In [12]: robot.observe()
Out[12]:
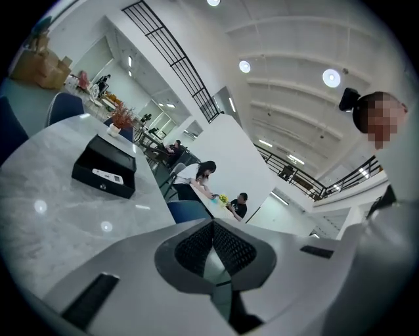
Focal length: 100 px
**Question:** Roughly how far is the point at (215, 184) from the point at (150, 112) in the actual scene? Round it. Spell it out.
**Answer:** Six hundred thirty-five centimetres

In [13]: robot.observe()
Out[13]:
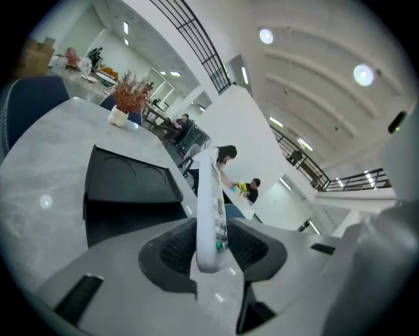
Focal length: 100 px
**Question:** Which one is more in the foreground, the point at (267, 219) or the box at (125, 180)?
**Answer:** The box at (125, 180)

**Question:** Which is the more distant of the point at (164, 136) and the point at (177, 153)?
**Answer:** The point at (177, 153)

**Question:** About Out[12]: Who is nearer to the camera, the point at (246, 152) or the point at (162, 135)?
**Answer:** The point at (246, 152)

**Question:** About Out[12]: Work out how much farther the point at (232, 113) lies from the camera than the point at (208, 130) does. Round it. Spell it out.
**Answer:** One hundred thirty-three centimetres

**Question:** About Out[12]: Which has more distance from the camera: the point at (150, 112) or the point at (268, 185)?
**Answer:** The point at (150, 112)

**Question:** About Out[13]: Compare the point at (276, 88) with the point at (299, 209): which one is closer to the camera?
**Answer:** The point at (299, 209)

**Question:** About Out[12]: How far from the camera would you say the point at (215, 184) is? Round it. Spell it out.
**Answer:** Three hundred two centimetres

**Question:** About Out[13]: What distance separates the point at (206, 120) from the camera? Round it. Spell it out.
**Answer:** Three hundred fifty-two centimetres

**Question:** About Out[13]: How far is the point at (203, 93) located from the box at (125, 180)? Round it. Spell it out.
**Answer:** Four hundred forty-five centimetres

